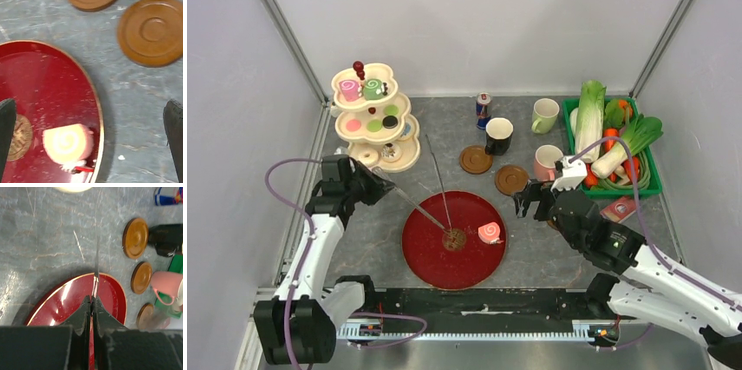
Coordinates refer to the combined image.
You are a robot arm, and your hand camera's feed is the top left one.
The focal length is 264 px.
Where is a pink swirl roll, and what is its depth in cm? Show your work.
Position in the image: (68, 144)
Edge pixels: (45, 149), (92, 138)
Size in pixels = √((92 − 45)² + (149 − 138)²) = 48 px
Physical size ≈ 6.1 cm
Depth = focal length × physical size ÷ size in pixels = 264 × 6.1 ÷ 48 = 33.5 cm
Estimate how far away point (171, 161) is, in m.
0.324
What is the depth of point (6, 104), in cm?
13.6
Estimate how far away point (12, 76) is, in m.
0.435
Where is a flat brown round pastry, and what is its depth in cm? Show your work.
Position in the image: (20, 137)
Edge pixels: (17, 159), (26, 118)
Size in pixels = √((26 − 17)² + (159 − 118)²) = 42 px
Physical size ≈ 6.1 cm
Depth = focal length × physical size ÷ size in pixels = 264 × 6.1 ÷ 42 = 38.3 cm
